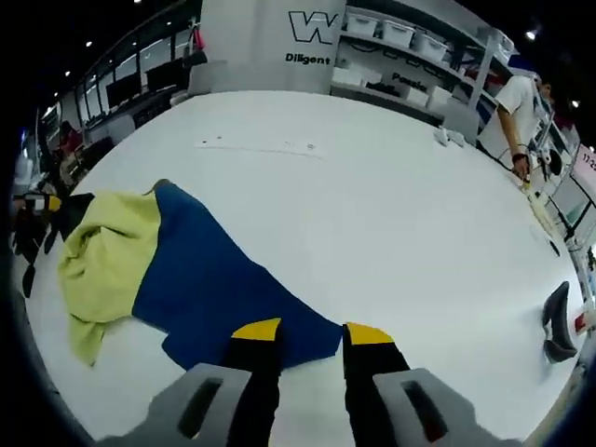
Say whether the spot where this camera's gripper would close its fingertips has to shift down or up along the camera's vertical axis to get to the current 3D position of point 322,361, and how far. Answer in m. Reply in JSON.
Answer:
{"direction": "down", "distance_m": 0.051}

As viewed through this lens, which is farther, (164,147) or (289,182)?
(164,147)

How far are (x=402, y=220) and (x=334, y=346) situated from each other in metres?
0.193

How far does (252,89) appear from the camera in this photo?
797 millimetres

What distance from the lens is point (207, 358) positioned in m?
0.115

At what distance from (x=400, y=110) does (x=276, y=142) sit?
7.453 ft

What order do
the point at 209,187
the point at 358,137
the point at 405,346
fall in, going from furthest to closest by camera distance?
the point at 358,137 → the point at 209,187 → the point at 405,346

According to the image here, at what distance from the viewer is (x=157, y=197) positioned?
0.198 m

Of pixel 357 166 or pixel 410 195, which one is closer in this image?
pixel 410 195

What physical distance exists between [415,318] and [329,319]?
0.091 metres

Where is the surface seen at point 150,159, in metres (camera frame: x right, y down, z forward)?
(-0.351, -0.163, 0.306)

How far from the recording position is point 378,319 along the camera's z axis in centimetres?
16.5

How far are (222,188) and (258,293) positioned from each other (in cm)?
17.1

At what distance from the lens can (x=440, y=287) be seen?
7.46 inches

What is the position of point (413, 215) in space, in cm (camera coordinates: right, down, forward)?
(15.3, -2.6, 26.1)

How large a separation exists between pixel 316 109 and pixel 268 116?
0.176 meters

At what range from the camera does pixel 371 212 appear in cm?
25.3

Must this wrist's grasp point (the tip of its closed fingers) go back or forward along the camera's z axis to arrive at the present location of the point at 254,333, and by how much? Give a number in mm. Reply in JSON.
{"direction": "back", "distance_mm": 42}

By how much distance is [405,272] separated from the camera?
0.200m

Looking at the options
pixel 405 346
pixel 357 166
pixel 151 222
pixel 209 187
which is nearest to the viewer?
pixel 405 346

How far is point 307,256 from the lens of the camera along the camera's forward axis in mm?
202

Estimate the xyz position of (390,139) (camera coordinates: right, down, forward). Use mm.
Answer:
(216, -250, 446)

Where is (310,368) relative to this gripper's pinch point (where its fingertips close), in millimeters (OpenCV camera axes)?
(-10, 55, 6)

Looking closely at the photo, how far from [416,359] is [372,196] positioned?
0.727 ft

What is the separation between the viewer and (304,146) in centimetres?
35.1

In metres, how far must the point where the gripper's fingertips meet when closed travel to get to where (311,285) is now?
0.056
